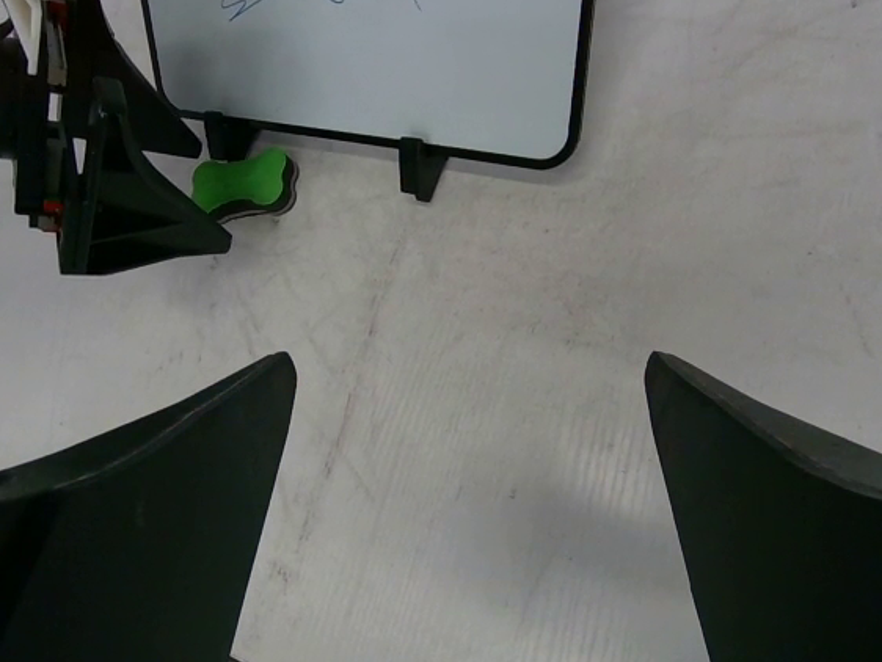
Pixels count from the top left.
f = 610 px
<question>How far should the end effector advance along its axis to be level with the whiteboard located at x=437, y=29?</question>
<answer>22.6 cm</answer>
<question>Right or left: which way to slide the gripper toward the whiteboard?</question>
<answer>left</answer>
